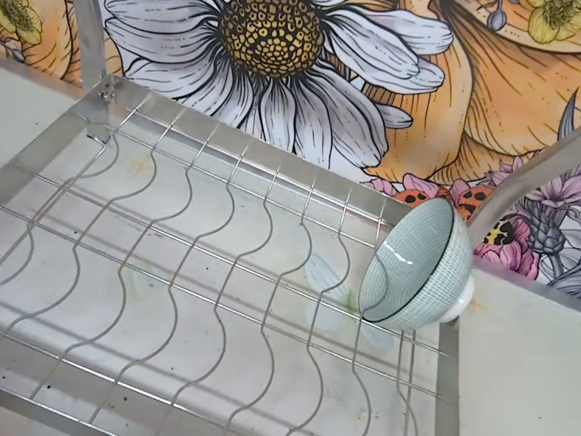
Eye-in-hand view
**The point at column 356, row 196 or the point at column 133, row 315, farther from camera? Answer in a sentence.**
The point at column 356, row 196, it's more distant.

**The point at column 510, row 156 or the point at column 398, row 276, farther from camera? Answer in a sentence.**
The point at column 510, row 156, it's more distant.

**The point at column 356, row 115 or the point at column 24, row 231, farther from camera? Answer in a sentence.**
The point at column 356, row 115, it's more distant.

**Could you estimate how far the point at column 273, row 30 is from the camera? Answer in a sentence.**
The point at column 273, row 30 sits about 45cm away.

